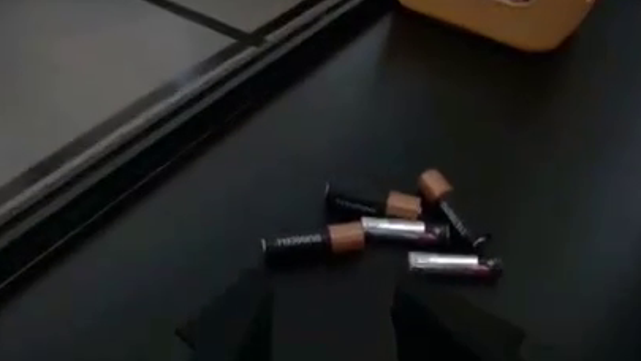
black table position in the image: (592,231)
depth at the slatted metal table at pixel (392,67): not in frame
